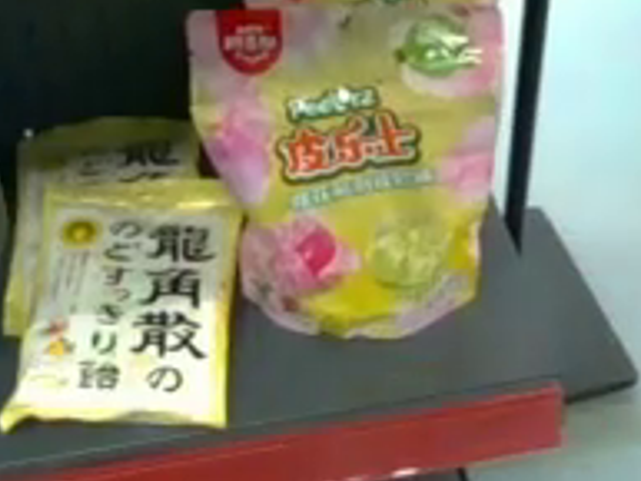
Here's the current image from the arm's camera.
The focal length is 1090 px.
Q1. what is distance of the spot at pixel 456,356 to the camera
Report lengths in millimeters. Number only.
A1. 678

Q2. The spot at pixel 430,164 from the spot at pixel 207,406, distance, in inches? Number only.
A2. 7.5

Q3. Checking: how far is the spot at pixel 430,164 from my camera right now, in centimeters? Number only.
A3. 61.7

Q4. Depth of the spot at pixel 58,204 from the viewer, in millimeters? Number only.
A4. 737

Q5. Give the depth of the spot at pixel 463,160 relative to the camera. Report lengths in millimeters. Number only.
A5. 621

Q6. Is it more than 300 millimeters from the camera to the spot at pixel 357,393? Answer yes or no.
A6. yes

